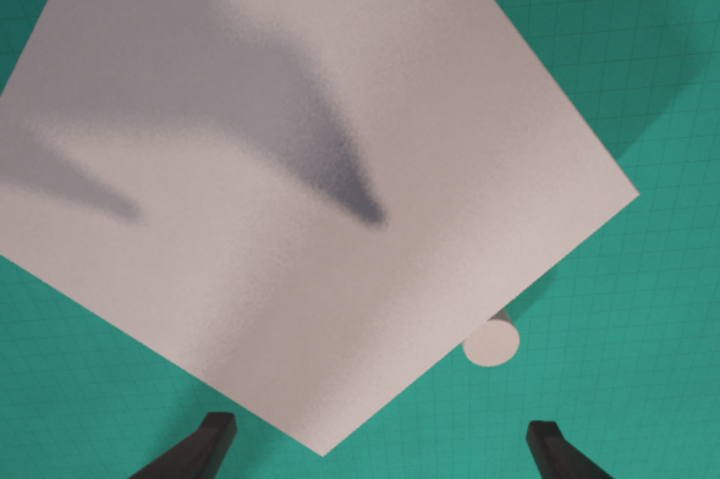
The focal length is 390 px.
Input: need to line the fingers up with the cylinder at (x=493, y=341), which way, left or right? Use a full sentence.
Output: The cylinder at (x=493, y=341) is positioned to the gripper's right.
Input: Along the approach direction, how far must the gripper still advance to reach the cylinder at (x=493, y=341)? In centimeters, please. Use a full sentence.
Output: Projected onto the approach axis, the distance from the fingertips to the cylinder at (x=493, y=341) comes to 9 cm.
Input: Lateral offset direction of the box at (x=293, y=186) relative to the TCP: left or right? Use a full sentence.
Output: The lateral correction needed for the box at (x=293, y=186) is to the left.
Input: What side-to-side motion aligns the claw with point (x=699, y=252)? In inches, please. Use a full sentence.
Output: The TCP must translate sideways to align with point (x=699, y=252), by 7 in to the right.
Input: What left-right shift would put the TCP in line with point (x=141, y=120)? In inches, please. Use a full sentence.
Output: The lateral shift required before the jaws line up with point (x=141, y=120) is 4 in to the left.
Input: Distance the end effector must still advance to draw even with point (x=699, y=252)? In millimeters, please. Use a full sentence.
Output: The forward distance from the fingertips along the tool axis to point (x=699, y=252) is 116 mm.
